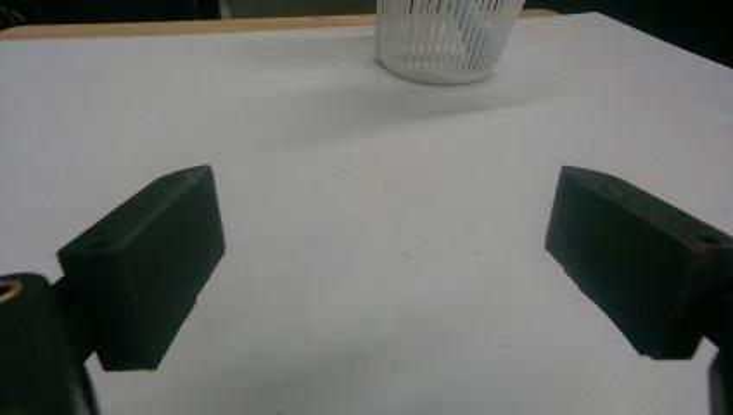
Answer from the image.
[INFO] farther target (the spot at column 294, row 370, the spot at column 146, row 18): the spot at column 146, row 18
[INFO] the spot at column 517, row 45 camera range: 462 mm
[INFO] depth reading for the spot at column 396, row 384: 145 mm
[INFO] depth of the spot at column 543, row 334: 170 mm
[INFO] the spot at column 146, row 18 to the spot at column 396, row 384 dist: 1603 mm
[INFO] line length the spot at column 517, row 45 to the spot at column 439, row 357: 434 mm
[INFO] camera range to the spot at column 393, row 85: 340 mm
[INFO] depth to the spot at column 439, row 357: 156 mm
